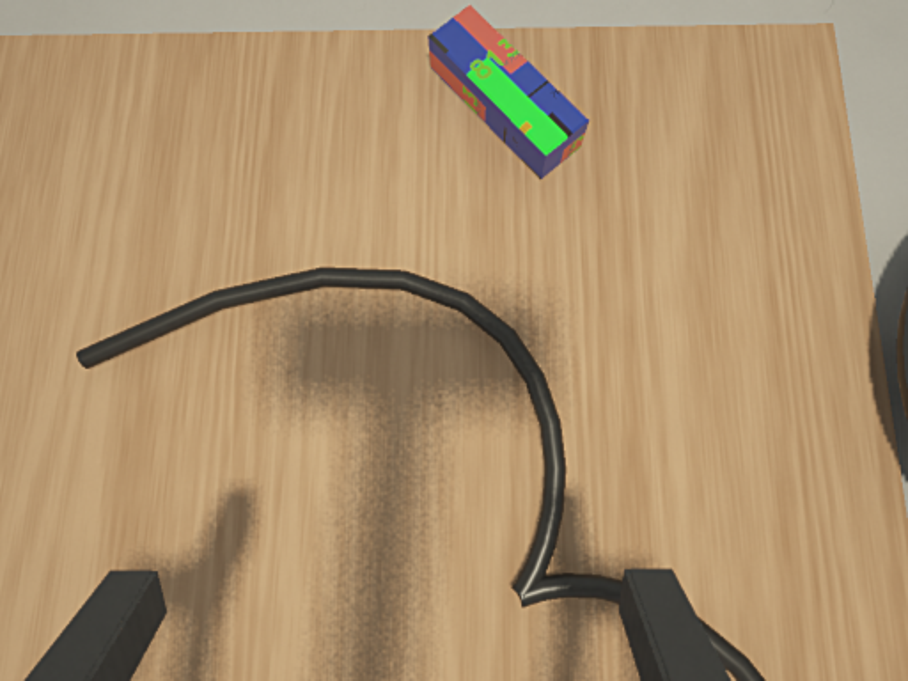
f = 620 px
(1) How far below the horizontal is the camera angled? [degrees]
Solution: 77
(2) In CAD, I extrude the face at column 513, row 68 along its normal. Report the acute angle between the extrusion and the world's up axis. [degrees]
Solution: 0
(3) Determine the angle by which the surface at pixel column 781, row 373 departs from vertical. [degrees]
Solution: 90
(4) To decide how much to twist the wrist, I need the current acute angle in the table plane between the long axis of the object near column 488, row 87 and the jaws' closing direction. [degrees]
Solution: 50
